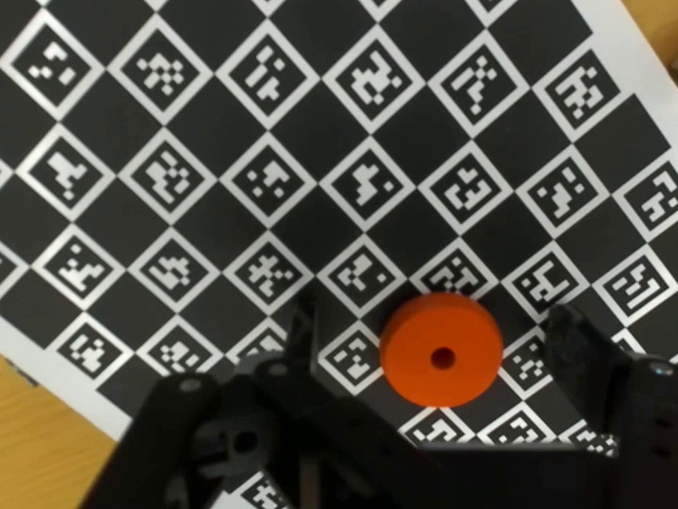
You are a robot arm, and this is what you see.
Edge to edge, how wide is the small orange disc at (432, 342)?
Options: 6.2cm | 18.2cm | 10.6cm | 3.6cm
3.6cm
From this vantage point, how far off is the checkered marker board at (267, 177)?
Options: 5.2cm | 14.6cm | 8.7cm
14.6cm
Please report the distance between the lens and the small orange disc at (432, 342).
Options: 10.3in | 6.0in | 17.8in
6.0in
